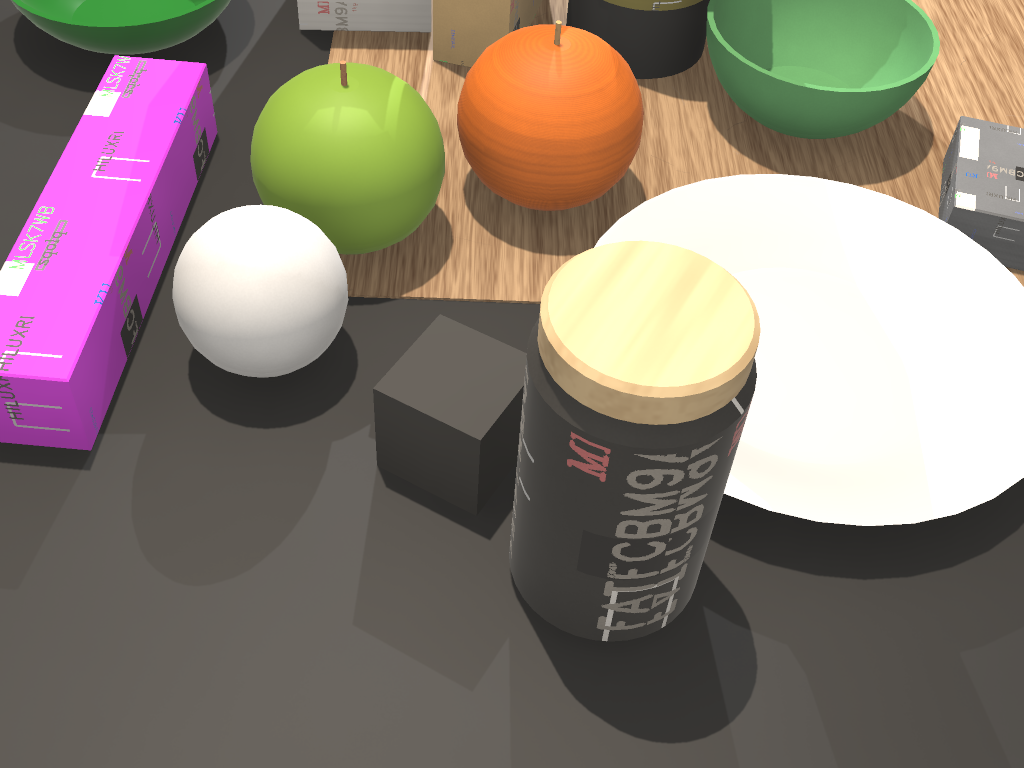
**Question:** Would the jar at [628, 434] go between two walls 10 cm apart? Yes or no?
**Answer:** Yes.

**Question:** depth from camera for the cube at [451, 413]
(Unit: cm) Number only.
**Answer:** 41.6

**Question:** The jar at [628, 434] and the bowl at [820, 58]: which one is nearer to the camera?
**Answer:** jar

**Question:** How much distance separates the camera from the plate at [859, 347] in cm? Number only.
**Answer:** 50.3

